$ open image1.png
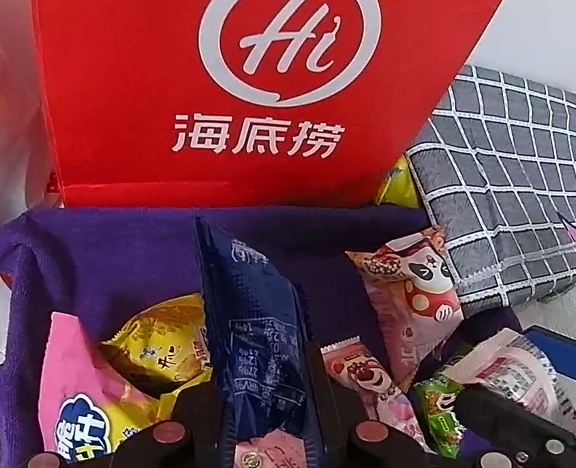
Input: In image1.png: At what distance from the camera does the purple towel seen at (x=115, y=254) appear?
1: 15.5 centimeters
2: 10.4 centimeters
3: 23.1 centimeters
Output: 3
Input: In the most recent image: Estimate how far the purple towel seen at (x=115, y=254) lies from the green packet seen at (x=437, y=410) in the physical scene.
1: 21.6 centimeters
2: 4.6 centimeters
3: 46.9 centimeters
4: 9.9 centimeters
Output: 1
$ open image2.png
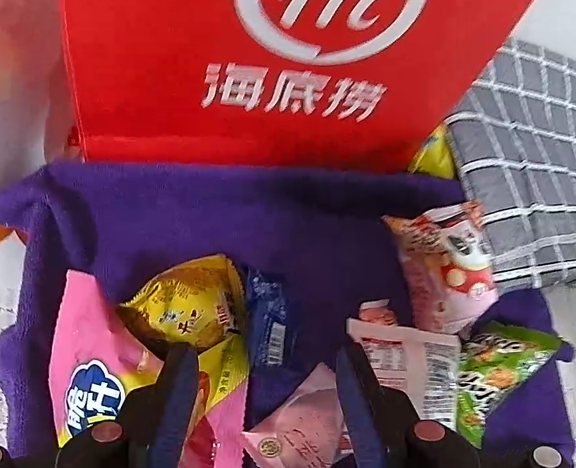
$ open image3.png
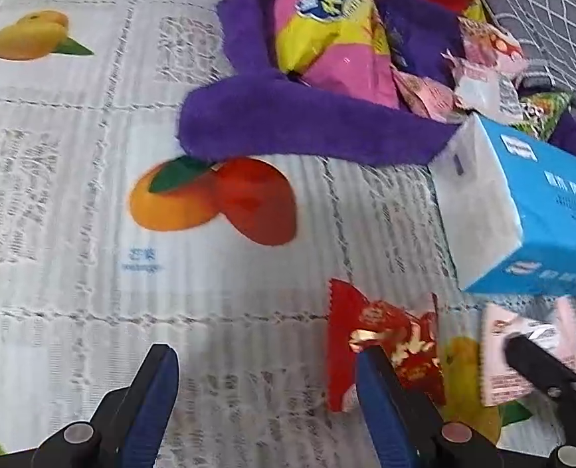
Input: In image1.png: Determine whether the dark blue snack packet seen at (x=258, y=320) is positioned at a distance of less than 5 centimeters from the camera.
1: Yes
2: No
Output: 2
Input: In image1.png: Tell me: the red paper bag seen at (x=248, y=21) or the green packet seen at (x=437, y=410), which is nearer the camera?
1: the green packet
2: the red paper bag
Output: 2
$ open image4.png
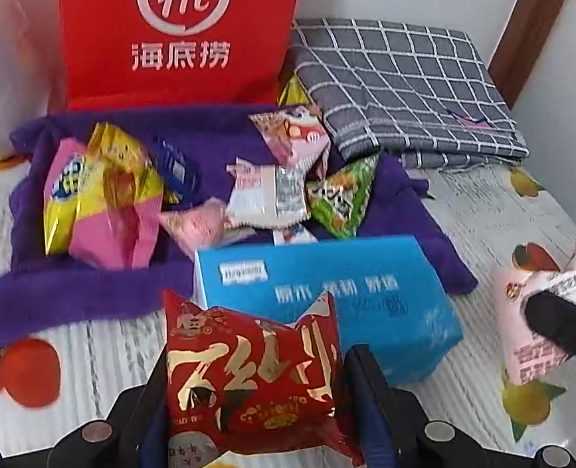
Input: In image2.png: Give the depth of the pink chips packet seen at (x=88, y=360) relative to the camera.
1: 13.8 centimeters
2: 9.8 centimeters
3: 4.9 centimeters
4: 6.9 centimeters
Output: 1
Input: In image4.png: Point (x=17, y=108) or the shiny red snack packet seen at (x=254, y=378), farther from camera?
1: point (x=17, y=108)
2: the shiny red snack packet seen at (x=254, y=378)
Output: 1
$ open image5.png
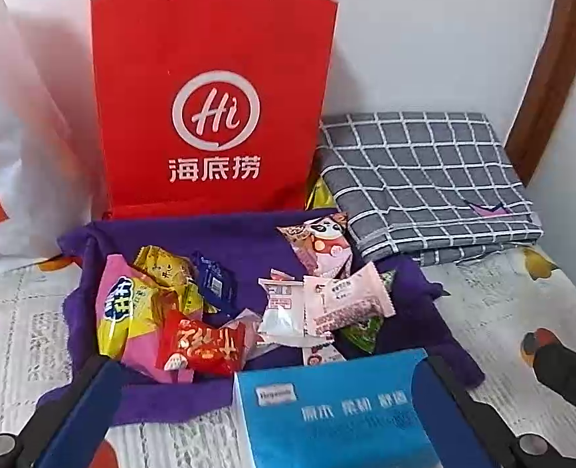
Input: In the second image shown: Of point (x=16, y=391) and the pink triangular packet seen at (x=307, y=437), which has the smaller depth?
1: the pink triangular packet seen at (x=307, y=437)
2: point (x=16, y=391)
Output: 2
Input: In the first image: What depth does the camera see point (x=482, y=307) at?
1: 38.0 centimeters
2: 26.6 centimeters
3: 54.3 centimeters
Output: 2
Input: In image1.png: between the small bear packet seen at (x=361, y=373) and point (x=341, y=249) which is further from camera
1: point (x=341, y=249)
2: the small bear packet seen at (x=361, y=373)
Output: 1
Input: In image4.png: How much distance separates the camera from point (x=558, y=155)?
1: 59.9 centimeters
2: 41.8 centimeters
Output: 1
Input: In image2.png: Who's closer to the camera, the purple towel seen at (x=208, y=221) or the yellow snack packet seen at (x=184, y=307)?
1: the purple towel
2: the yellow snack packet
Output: 2
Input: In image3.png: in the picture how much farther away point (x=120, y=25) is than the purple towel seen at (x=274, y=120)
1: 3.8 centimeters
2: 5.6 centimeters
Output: 1
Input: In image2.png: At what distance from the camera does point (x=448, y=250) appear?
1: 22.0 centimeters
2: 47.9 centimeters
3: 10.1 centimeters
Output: 1
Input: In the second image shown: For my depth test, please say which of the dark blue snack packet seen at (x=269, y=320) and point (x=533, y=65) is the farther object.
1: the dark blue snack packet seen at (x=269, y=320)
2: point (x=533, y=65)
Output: 2
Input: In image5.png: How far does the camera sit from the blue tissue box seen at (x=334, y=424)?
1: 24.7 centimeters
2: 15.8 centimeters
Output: 1
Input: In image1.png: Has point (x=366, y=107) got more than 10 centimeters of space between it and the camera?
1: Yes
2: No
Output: 1
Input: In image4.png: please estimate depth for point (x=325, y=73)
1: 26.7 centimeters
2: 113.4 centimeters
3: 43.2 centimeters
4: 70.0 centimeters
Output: 3
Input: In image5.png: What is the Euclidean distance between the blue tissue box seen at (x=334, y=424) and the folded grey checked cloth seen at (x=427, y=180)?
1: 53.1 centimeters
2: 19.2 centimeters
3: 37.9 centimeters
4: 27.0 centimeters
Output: 3
